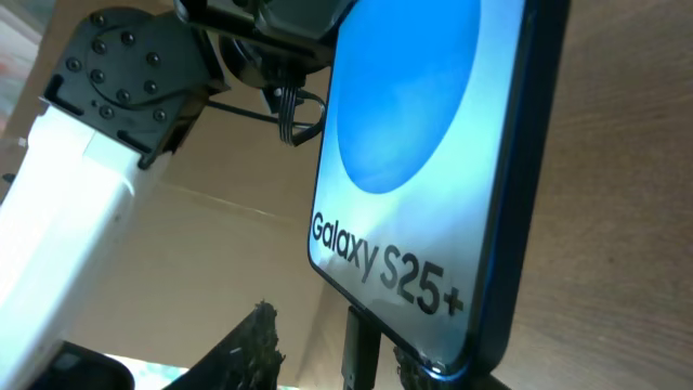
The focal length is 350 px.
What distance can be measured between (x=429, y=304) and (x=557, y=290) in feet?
0.923

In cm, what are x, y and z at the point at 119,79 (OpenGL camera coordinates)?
(-11.6, 5.9, -18.0)

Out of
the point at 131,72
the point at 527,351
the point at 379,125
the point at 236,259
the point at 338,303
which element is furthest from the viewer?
the point at 236,259

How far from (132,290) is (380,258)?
2.915ft

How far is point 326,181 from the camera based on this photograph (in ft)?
0.366

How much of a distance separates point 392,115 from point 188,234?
83.3 centimetres

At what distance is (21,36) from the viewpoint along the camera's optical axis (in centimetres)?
139.4

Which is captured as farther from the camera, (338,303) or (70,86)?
(338,303)

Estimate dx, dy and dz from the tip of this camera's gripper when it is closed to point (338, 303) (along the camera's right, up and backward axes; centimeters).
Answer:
(-1.1, -20.5, -67.3)

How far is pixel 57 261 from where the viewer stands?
0.200 m

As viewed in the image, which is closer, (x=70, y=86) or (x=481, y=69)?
(x=481, y=69)

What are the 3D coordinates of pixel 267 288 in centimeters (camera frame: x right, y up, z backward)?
(-18.6, -23.3, -86.4)

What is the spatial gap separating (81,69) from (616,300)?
14.10 inches

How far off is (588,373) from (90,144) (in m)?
0.352

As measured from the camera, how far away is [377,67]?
9.1 centimetres

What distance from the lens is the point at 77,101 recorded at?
0.186 m

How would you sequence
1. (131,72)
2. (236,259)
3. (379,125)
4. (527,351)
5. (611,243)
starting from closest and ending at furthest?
(379,125) → (131,72) → (611,243) → (527,351) → (236,259)

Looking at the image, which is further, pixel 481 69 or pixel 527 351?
pixel 527 351

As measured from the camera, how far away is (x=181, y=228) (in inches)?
32.03

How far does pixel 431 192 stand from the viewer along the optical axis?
0.215 feet

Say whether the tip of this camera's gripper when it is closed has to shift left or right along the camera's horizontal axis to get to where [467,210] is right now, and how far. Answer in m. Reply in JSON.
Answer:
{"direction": "right", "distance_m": 0.020}

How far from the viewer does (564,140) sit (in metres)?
0.322

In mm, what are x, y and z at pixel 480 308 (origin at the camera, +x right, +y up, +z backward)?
(21, -17, -53)

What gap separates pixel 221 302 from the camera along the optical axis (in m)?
0.838

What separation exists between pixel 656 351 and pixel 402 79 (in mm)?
252

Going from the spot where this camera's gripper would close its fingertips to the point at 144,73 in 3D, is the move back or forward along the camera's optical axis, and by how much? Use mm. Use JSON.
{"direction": "forward", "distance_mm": 85}

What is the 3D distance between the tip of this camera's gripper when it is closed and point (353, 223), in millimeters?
28
